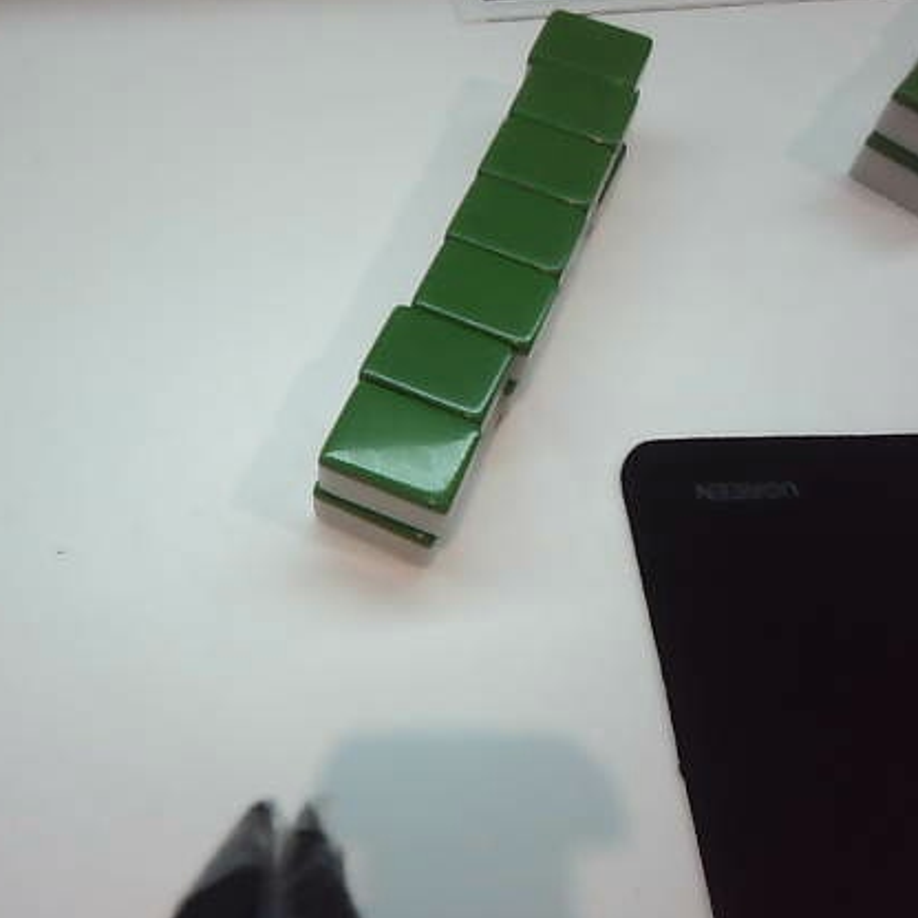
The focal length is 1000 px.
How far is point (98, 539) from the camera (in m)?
0.337
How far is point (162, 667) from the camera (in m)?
0.316
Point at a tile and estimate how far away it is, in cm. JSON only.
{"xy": [541, 157], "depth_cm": 37.0}
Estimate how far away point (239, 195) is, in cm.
41.6
